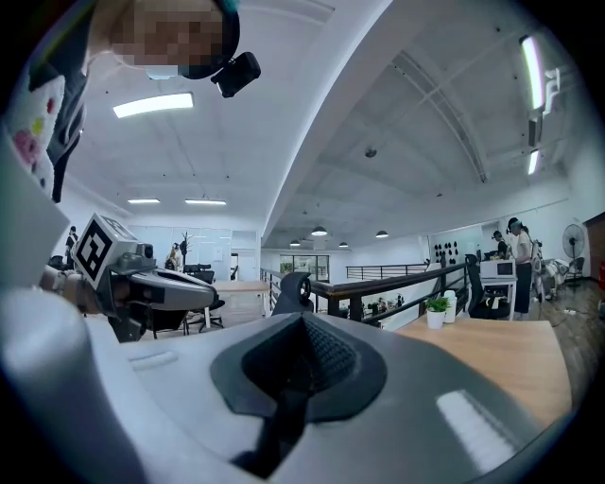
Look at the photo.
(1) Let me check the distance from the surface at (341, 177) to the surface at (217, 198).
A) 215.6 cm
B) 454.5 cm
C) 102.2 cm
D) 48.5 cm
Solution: B)
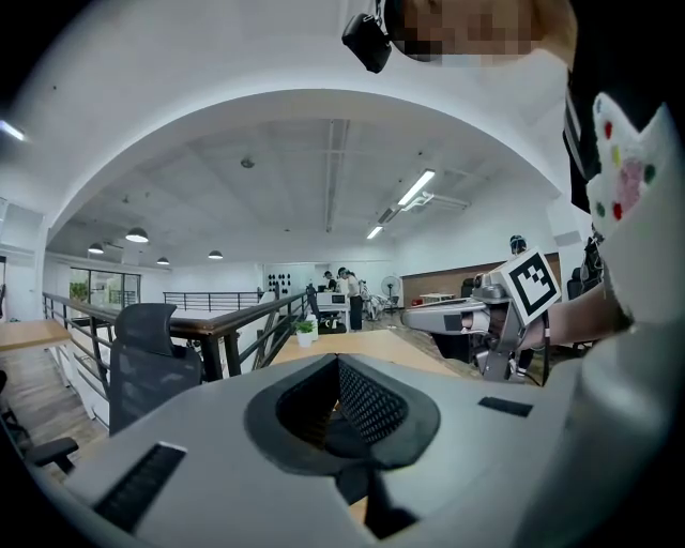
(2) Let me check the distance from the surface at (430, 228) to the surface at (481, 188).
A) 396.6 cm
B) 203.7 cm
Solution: B)
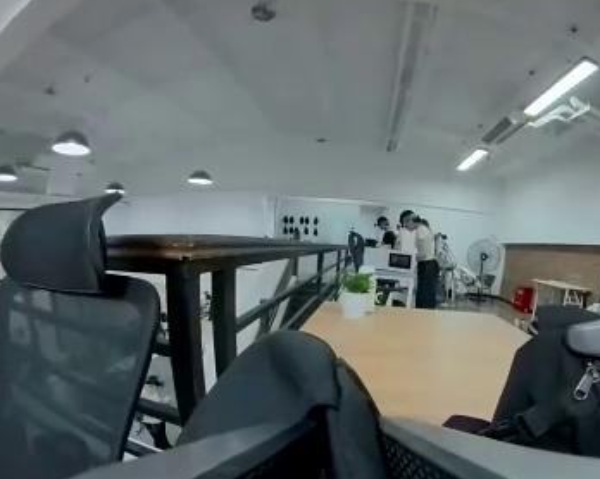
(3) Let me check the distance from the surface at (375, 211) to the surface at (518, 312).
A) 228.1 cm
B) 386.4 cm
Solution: B)
